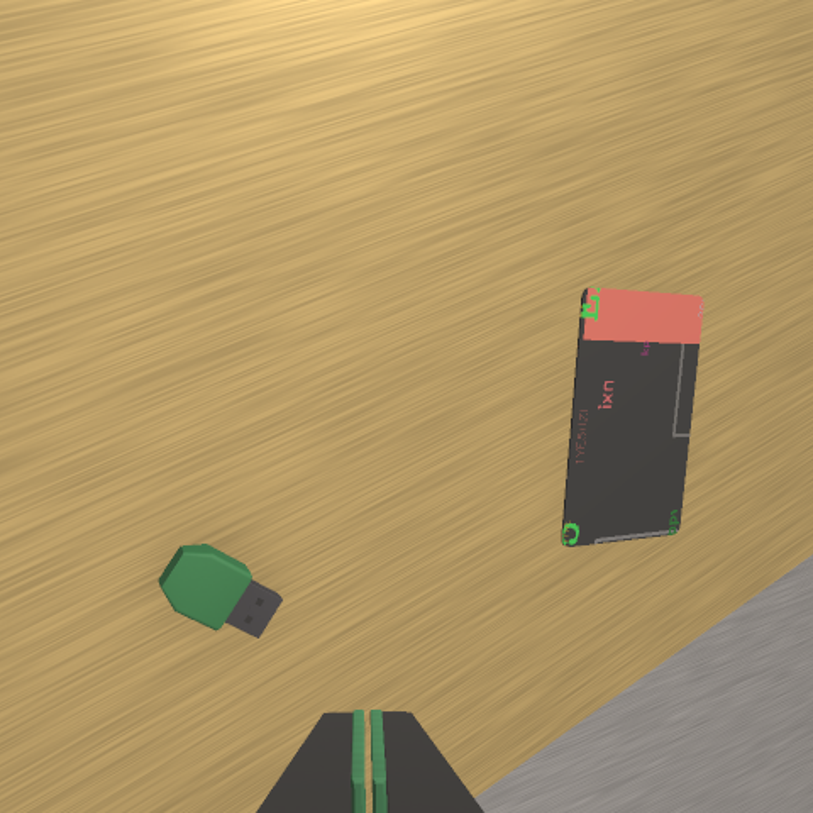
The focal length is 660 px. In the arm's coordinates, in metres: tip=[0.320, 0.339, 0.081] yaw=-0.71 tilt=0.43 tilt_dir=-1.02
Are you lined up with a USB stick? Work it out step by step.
USB stick: pixel (217, 590)
Spot straight below the gripper: (262, 578)
Gap right in the picture ≈ -0.015 m
Gap up in the picture ≈ 0.003 m
Picture right, in the arm's axes = (cos(yaw), sin(yaw)) = (cos(-0.71), sin(-0.71)) = (0.758, -0.652)
Picture up, in the arm's axes = (-sin(yaw), cos(yaw)) = (0.652, 0.758)
Move = gap right · picture right + gap up · picture up = -0.015 · (0.758, -0.652) + 0.003 · (0.652, 0.758) = (-0.009, 0.012) m
Target = tip + move = (0.320, 0.339) + (-0.009, 0.012) = (0.311, 0.351) m
Length of the move = √((-0.009)² + 0.012²) = 0.015 m
Lined up (within 0.02 m)? 0.015 < 0.02, so yes
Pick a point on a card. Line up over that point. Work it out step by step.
Card: pixel (630, 415)
Spot straight below the gripper: (262, 578)
Gap right in the picture ≈ 0.130 m
Gap up in the picture ≈ 0.035 m
Picture right, in the arm's axes = (cos(yaw), sin(yaw)) = (cos(-0.71), sin(-0.71)) = (0.758, -0.652)
Picture up, in the arm's axes = (-sin(yaw), cos(yaw)) = (0.652, 0.758)
Move = gap right · picture right + gap up · picture up = 0.130 · (0.758, -0.652) + 0.035 · (0.652, 0.758) = (0.121, -0.058) m
Target = tip + move = (0.320, 0.339) + (0.121, -0.058) = (0.441, 0.281) m
Length of the move = √(0.121² + (-0.058)²) = 0.134 m
Lined up before moving (within 0.02 m)? 0.134 ≥ 0.02, so no
